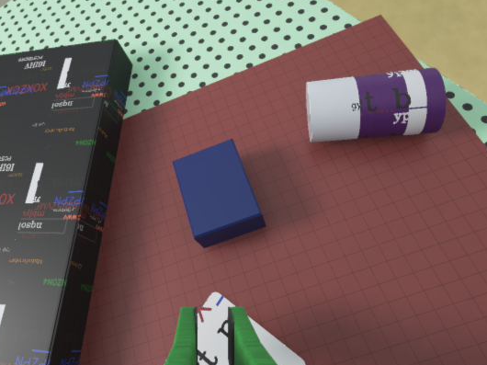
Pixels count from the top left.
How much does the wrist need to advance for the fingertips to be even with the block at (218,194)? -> 1.3 inches.
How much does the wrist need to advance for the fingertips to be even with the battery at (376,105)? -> 1.0 inches.
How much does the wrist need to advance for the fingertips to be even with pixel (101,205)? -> 2.7 inches.
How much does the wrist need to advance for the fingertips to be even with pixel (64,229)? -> 1.7 inches.
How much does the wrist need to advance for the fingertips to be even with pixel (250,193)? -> 1.2 inches.
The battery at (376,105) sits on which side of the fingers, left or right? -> Right.
